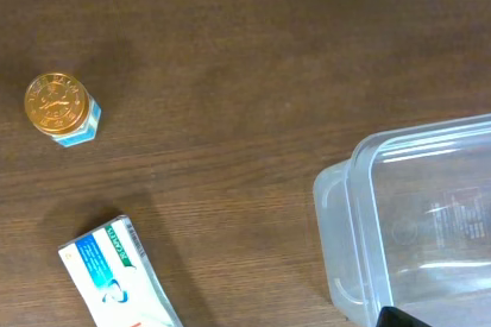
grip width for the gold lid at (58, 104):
4 cm
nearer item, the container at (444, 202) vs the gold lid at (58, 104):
the gold lid
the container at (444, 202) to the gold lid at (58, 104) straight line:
29 cm
